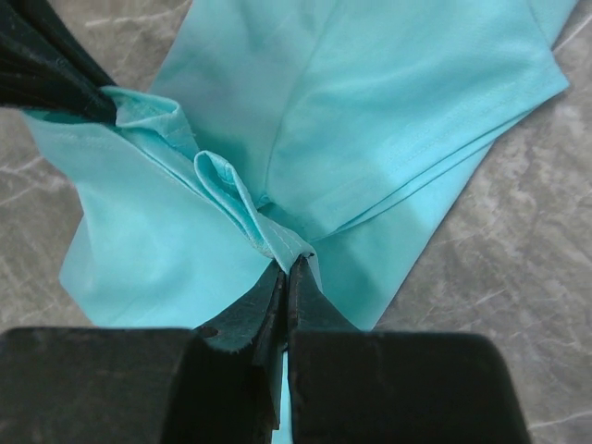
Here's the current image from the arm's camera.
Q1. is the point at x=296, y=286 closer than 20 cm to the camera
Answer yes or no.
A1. yes

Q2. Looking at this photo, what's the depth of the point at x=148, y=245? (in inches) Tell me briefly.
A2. Relative to the camera, the point at x=148, y=245 sits at a depth of 9.1 in.

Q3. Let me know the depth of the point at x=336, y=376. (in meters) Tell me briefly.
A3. The camera sees the point at x=336, y=376 at a depth of 0.031 m.

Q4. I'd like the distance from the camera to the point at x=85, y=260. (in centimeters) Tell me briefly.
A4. Measured from the camera, the point at x=85, y=260 is 27.1 cm away.

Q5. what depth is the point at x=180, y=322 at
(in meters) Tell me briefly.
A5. The distance from the camera to the point at x=180, y=322 is 0.242 m.

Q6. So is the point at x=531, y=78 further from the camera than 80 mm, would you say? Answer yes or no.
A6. yes

